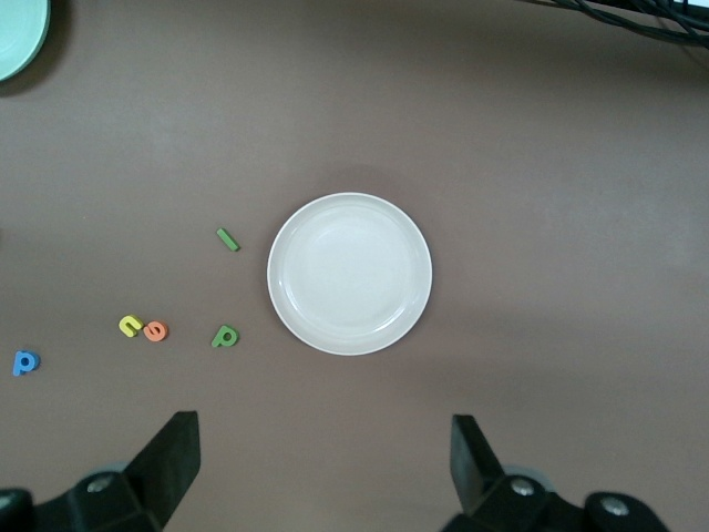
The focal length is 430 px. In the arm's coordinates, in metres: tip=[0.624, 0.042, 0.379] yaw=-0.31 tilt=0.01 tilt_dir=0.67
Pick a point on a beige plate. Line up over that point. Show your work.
Beige plate: at (349, 274)
Going straight down, the gripper lands at: (343, 283)
Offset right in the image ≈ 0.008 m
Offset up in the image ≈ 0.012 m
Image right, in the arm's axes = (cos(yaw), sin(yaw)) = (cos(-0.31), sin(-0.31)) = (0.952, -0.305)
Image up, in the arm's axes = (-sin(yaw), cos(yaw)) = (0.305, 0.952)
Move = offset right × image right + offset up × image up = 0.008 × (0.952, -0.305) + 0.012 × (0.305, 0.952) = (0.011, 0.009) m
Target = tip + move = (0.624, 0.042) + (0.011, 0.009) = (0.635, 0.051) m
Length of the move = √(0.011² + 0.009²) = 0.014 m
Lined up to begin with (within 0.02 m)? 0.014 < 0.02, so yes
